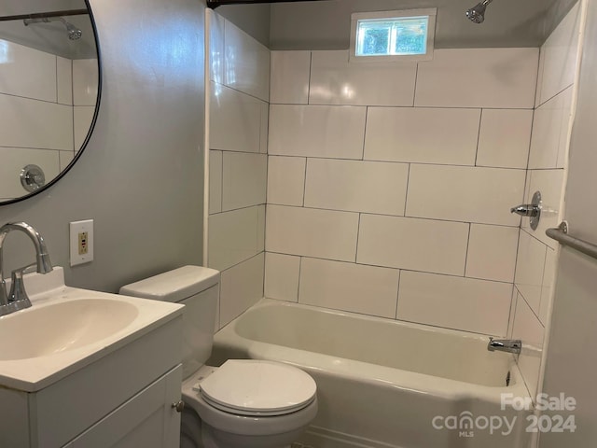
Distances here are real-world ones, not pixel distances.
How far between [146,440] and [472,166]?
1953mm

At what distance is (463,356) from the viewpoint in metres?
2.33

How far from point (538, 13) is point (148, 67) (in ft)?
6.07

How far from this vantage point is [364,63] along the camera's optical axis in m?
2.38

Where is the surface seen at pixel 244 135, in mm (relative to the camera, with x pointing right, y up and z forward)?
(-286, 469, 2277)

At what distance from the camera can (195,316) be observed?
5.38 feet

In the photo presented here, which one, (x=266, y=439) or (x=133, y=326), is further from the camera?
(x=266, y=439)

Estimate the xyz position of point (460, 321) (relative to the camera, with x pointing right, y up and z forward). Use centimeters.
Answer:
(90, -54, 239)

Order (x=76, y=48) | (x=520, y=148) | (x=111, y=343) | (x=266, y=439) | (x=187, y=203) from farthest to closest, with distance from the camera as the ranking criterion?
1. (x=520, y=148)
2. (x=187, y=203)
3. (x=266, y=439)
4. (x=76, y=48)
5. (x=111, y=343)

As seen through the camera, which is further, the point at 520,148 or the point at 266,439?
the point at 520,148

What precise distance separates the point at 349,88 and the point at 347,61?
0.49 feet

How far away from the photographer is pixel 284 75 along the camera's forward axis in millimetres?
2525

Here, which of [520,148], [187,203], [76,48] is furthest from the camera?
[520,148]

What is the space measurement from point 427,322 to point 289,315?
82 centimetres

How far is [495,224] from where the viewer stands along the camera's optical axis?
7.44 ft

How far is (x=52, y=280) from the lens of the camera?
3.97 ft

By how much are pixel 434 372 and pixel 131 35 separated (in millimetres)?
2186

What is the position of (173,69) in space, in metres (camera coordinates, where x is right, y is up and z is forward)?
(-0.49, 0.60, 1.66)

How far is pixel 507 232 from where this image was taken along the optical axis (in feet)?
7.39

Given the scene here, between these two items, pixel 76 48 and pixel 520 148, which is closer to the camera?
pixel 76 48

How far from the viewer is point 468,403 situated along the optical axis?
5.73 feet

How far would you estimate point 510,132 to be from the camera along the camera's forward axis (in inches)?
86.3

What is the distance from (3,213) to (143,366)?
1.70 feet
